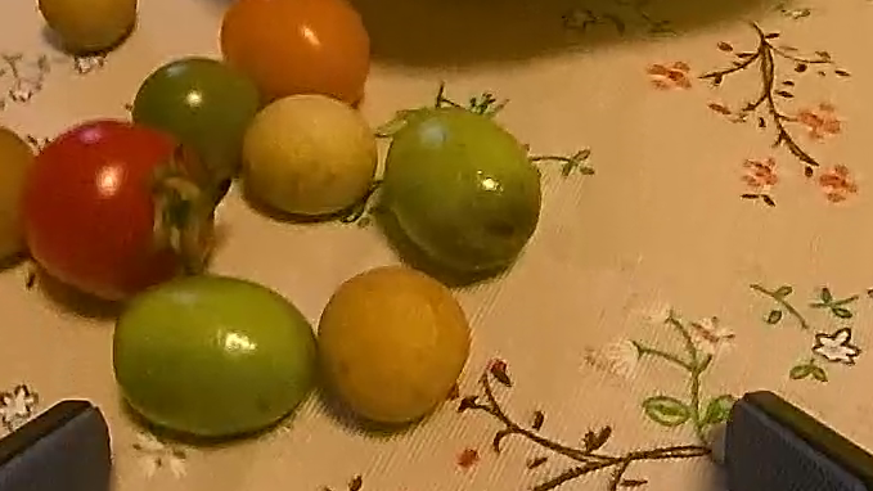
### Which direction should the green tomato @ x=206, y=103 be nudged, left or right, to bring it sideways toward the yellowish fruit @ x=392, y=334 in the picture?
right

### The green tomato @ x=206, y=103 would linger in the frame longest under a pan in which direction, right or left?
left

### If someone who confuses left with right were asked to point at the object on the right here, which would they point at, the yellowish fruit @ x=392, y=334 or the green fruit @ x=206, y=357?
the green fruit

